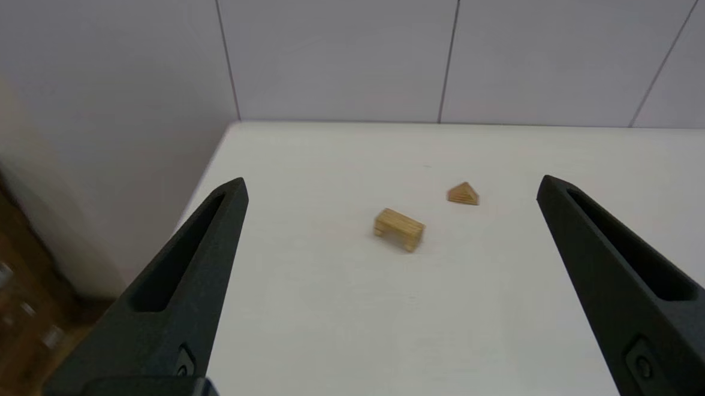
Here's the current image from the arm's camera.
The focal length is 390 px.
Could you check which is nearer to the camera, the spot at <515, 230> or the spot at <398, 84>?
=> the spot at <515, 230>
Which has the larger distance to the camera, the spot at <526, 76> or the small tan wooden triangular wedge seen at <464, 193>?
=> the spot at <526, 76>
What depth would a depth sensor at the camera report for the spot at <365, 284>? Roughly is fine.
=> approx. 0.46 m
